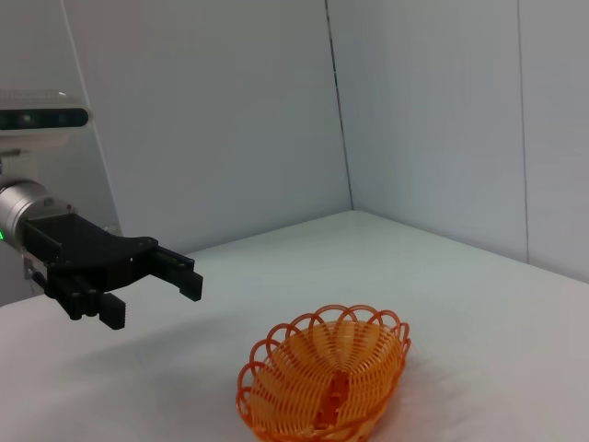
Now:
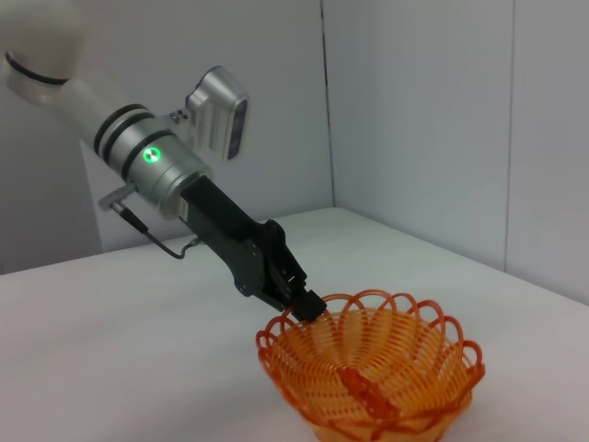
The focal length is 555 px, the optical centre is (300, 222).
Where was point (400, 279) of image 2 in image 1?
[423, 276]
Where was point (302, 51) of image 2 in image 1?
[308, 60]
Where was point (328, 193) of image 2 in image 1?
[345, 198]
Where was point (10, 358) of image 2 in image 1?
[51, 379]
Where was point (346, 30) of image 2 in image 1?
[350, 36]
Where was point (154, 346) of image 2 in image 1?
[188, 358]
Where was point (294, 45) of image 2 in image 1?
[300, 55]
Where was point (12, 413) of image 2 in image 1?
[59, 431]
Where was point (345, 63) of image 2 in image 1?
[351, 69]
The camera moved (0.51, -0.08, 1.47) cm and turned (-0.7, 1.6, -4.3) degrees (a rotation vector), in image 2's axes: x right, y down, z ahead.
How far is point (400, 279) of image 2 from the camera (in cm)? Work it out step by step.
In image 1: (423, 276)
Lens distortion: small
With the camera's turn undone = (423, 276) rotated by (0.7, -1.6, 4.3) degrees = (403, 277)
Parallax in x = 403 − 400 = 3 px, too small to triangulate
Estimated depth ≈ 65.9 cm
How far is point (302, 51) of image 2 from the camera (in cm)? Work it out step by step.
In image 1: (308, 60)
Lens distortion: small
With the camera's turn undone = (308, 60) rotated by (0.7, -1.6, 4.3) degrees = (305, 53)
Parallax in x = 305 − 302 = 3 px, too small to triangulate
Estimated depth ≈ 93.5 cm
